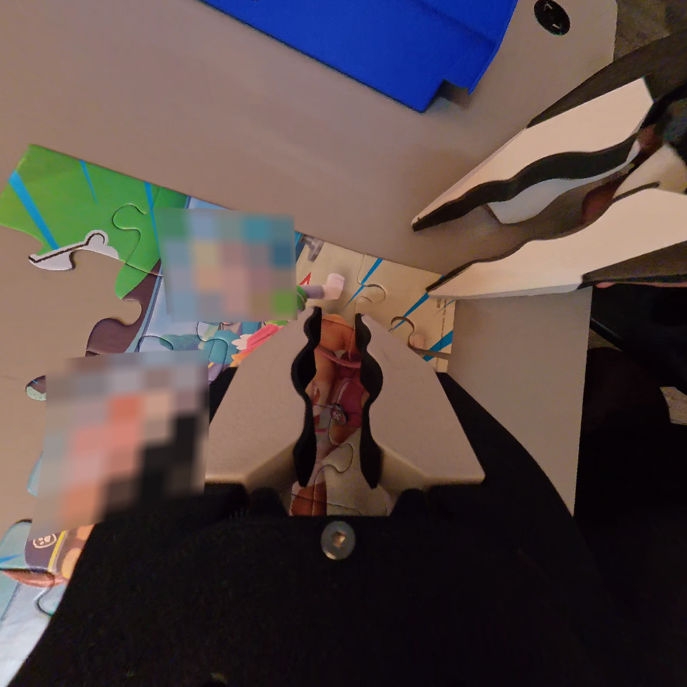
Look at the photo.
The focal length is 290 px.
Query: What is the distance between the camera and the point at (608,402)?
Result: 26.3 centimetres
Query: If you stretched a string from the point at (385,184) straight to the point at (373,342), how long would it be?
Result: 12.0 centimetres
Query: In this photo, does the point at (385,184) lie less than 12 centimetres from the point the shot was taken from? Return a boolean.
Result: false
